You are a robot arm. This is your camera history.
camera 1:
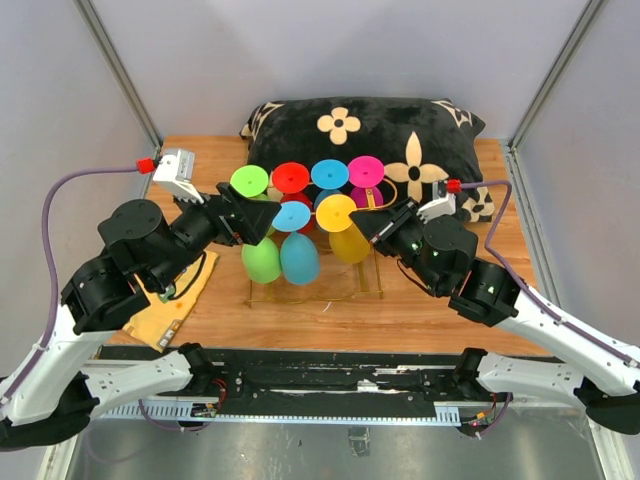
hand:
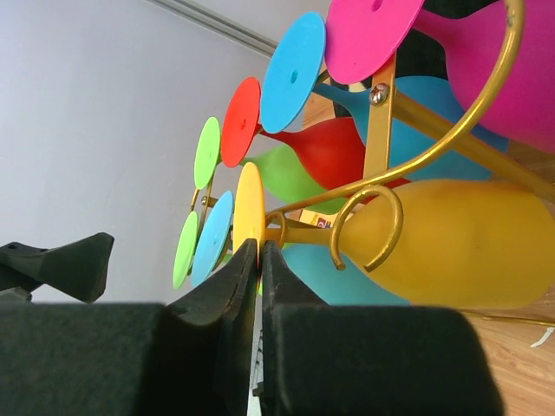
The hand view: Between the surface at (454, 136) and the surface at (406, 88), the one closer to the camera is the surface at (454, 136).
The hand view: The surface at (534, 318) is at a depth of 35 cm.
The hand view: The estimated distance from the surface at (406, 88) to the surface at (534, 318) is 30 cm.
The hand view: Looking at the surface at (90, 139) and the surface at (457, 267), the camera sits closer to the surface at (457, 267).
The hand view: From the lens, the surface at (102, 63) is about 71 cm away.
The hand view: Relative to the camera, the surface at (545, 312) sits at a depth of 34 cm.
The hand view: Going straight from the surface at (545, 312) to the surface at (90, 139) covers 78 cm.
